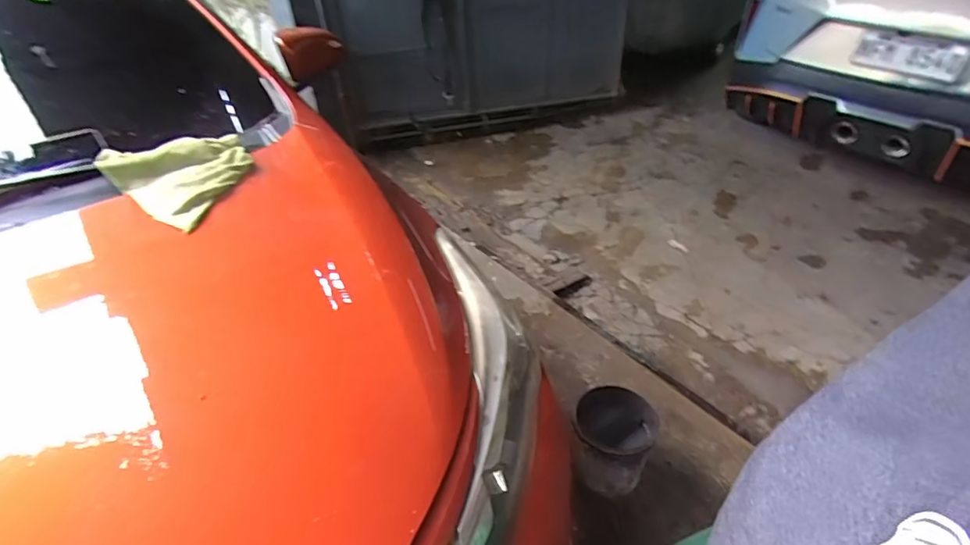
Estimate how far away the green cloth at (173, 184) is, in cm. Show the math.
Opposite edges: (93, 163), (254, 163)
True size ≈ 29.8 cm
Size in pixels = 254 - 93 = 161 px
Focal length ≈ 520 px
Depth = focal length × true size / size in pixels = 520 × 29.8 / 161 = 96.2 cm
